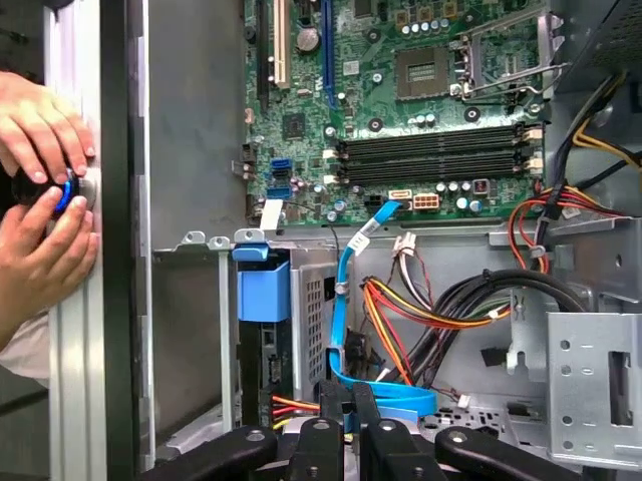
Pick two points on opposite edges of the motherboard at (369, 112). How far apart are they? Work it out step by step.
Physical size: about 24.6 cm
Endpoints: (245, 112), (544, 112)
Size in pixels = 544 - 245 = 299 px
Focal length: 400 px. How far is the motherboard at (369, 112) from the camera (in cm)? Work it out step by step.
Distance from the camera = focal length * physical size / size in pixels = 400 * 24.6 / 299 = 32.9 cm
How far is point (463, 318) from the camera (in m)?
0.273
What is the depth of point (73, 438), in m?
0.448
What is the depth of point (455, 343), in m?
0.325
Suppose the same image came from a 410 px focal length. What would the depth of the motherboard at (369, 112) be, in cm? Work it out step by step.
Distance from the camera = focal length * physical size / size in pixels = 410 * 24.6 / 299 = 33.7 cm
